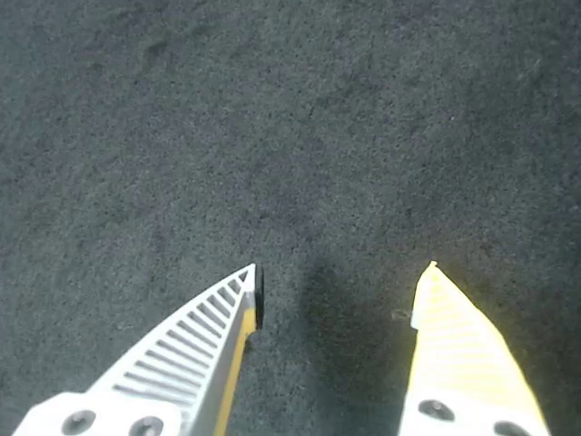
If I'm looking through this camera, how far away is the spot at 280,294? Roughly is fine.
The estimated depth of the spot at 280,294 from the camera is 14 cm.
In this photo, does the spot at 406,326 lie less than 8 cm from the point the shot was taken from?
No
How far back from the lens is the spot at 102,159? Roughly is fine.
The spot at 102,159 has a depth from the camera of 16 cm.
Tell me how far into the scene the spot at 364,231 sits, measured from the camera. Roughly is fine.
The distance from the camera to the spot at 364,231 comes out to 14 cm.
Has the spot at 274,267 got more than 6.6 cm of space between it and the camera?
Yes
What's the spatial distance between the spot at 364,231 and the spot at 210,34? Roughly is fine.
Measured point to point, the spot at 364,231 and the spot at 210,34 are 9 cm apart.
Judging from the image, how far is the spot at 280,294 from the spot at 406,326? Roughly is fine.
In the real scene, the spot at 280,294 and the spot at 406,326 are separated by 4 cm, point to point.
